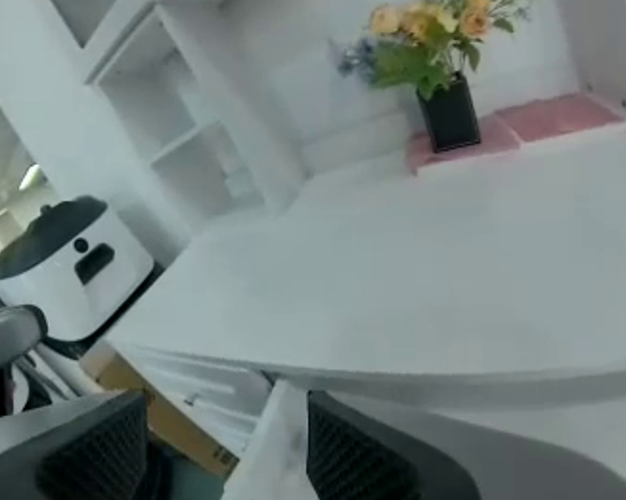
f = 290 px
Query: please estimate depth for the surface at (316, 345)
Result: 310 millimetres
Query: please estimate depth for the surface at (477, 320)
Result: 262 millimetres
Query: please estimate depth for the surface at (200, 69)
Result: 468 millimetres
